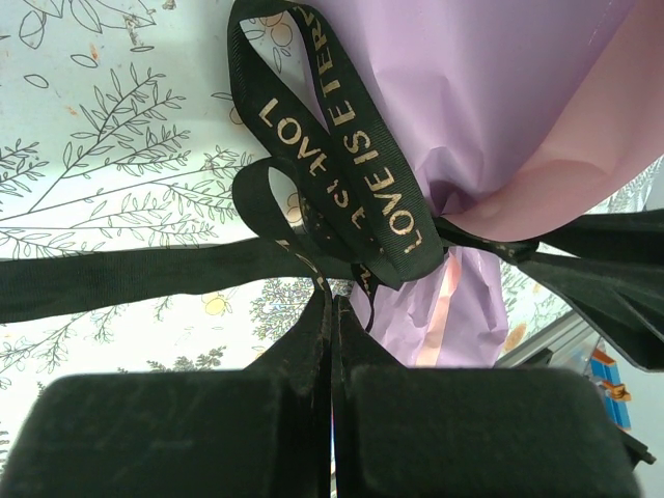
Between the spot at pixel x=351, y=321 and the paper near x=499, y=93, the one lying at greater depth is the paper near x=499, y=93.
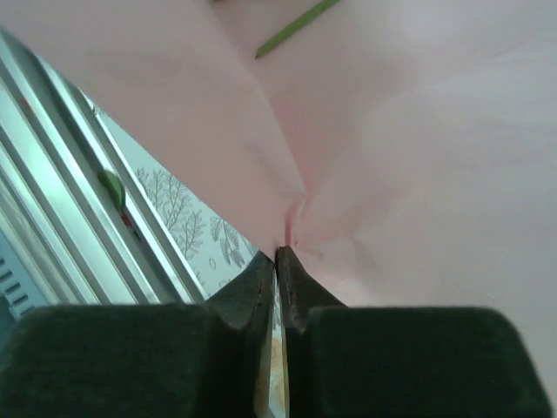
Between the spot at pixel x=42, y=220 and the paper near x=392, y=148, the one lying at greater depth is the spot at pixel x=42, y=220.
